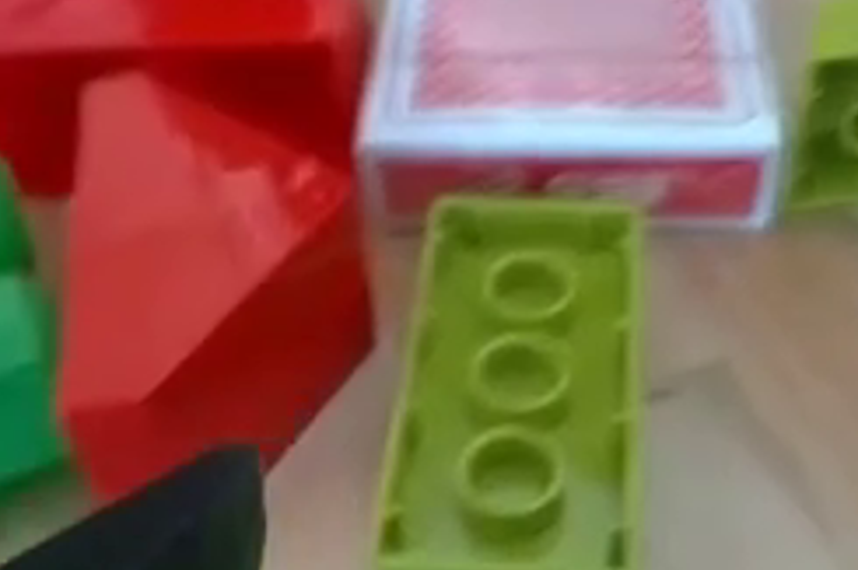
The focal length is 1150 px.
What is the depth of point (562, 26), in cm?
19.8
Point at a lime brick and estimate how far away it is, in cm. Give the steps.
Position in the image: (516, 400)
Endpoints: (399, 396), (643, 415)
Span in the image = sqrt((643 - 399)^2 + (415 - 396)^2) = 245 px
Physical span: about 3.2 cm
Distance from the camera = focal length * physical span / span in the image = 1150 * 3.2 / 245 = 15.0 cm
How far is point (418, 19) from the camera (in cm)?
20.0
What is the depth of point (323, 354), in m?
0.161
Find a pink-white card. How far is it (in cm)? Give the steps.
Position in the image: (572, 33)
Endpoints: (381, 38), (770, 46)
Span in the image = sqrt((770 - 381)^2 + (46 - 38)^2) = 389 px
Physical span: about 6.6 cm
Distance from the camera = focal length * physical span / span in the image = 1150 * 6.6 / 389 = 19.5 cm
